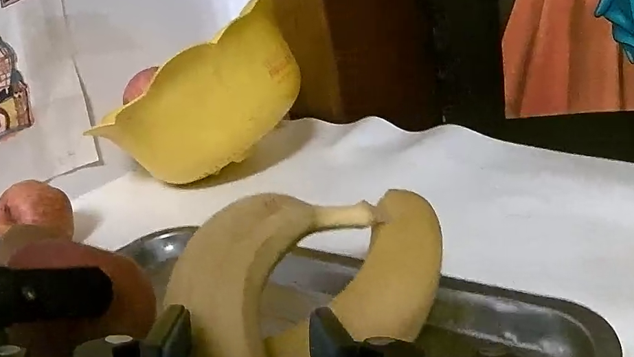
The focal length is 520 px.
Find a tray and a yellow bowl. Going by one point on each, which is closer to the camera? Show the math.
Tray: pixel (553, 336), depth: about 17.7 cm
Yellow bowl: pixel (215, 122), depth: about 39.6 cm
Comparison: 17.7 < 39.6
Closer to the camera: tray
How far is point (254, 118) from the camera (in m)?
0.407
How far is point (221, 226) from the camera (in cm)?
20.6
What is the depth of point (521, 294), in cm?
19.5
